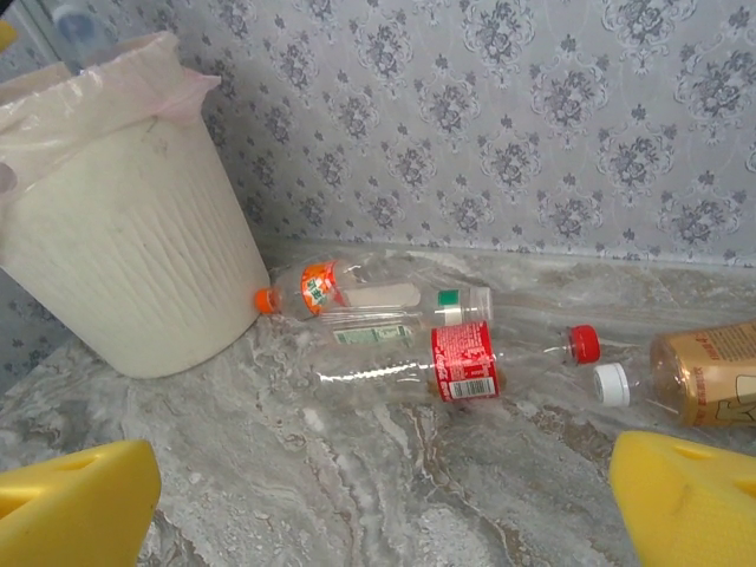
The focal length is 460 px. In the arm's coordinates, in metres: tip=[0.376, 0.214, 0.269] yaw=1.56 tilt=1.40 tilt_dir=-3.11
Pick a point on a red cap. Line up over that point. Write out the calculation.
Red cap: pixel (584, 336)
Spot straight below the gripper: below the picture
Error right in the picture ~ 0.112 m
Error up in the picture ~ 0.208 m
Picture right, in the arm's axes = (cos(yaw), sin(yaw)) = (cos(1.56), sin(1.56)) = (0.011, 1.000)
Picture up, in the arm's axes = (-sin(yaw), cos(yaw)) = (-1.000, 0.011)
Move = error right * picture right + error up * picture up = 0.112 * (0.011, 1.000) + 0.208 * (-1.000, 0.011) = (-0.207, 0.114) m
Target = tip + move = (0.376, 0.214) + (-0.207, 0.114) = (0.169, 0.328) m
Length of the move = sqrt((-0.207)**2 + 0.114**2) = 0.236 m
Lined up to begin with (within 0.02 m)? 0.236 >= 0.02, so no
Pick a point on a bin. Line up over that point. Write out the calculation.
Bin: pixel (126, 236)
Spot straight below the gripper: below the picture
Error right in the picture ~ -0.248 m
Error up in the picture ~ 0.307 m
Picture right, in the arm's axes = (cos(yaw), sin(yaw)) = (cos(1.56), sin(1.56)) = (0.011, 1.000)
Picture up, in the arm's axes = (-sin(yaw), cos(yaw)) = (-1.000, 0.011)
Move = error right * picture right + error up * picture up = -0.248 * (0.011, 1.000) + 0.307 * (-1.000, 0.011) = (-0.310, -0.245) m
Target = tip + move = (0.376, 0.214) + (-0.310, -0.245) = (0.066, -0.031) m
Length of the move = sqrt((-0.310)**2 + (-0.245)**2) = 0.395 m
Lined up to begin with (within 0.02 m)? 0.395 >= 0.02, so no
